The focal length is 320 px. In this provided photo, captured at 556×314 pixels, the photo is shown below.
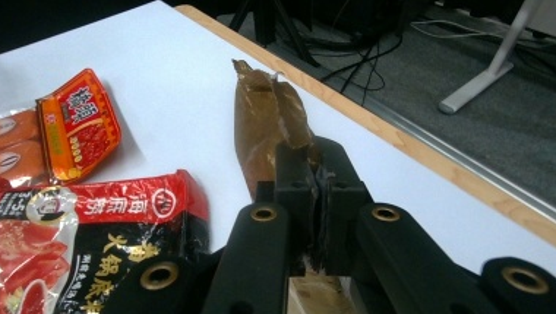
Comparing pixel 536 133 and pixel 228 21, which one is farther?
pixel 228 21

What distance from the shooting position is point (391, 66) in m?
1.528

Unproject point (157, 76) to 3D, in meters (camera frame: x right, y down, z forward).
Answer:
(-0.180, -0.120, 0.468)

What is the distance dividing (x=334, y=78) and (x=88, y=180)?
1294 mm

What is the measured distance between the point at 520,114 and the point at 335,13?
2.874ft

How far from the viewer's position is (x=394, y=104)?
1.345 m

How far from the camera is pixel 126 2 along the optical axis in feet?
3.974

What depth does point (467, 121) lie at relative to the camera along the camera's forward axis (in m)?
1.255

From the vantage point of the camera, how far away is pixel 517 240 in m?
0.284

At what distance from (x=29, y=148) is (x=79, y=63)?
20.7 centimetres

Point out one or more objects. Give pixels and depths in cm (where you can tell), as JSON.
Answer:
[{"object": "pouch", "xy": [261, 117]}, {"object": "table", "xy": [433, 164], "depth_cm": 36.1}]

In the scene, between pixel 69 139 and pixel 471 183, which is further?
pixel 69 139

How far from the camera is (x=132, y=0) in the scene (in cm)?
122.4

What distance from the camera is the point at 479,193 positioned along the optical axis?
0.332 meters

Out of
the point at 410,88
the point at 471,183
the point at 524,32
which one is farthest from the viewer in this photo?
the point at 524,32

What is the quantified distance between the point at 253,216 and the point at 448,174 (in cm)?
33.6

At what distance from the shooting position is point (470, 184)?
1.115 ft

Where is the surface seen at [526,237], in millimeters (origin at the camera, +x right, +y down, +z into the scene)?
(221, 72, 285)
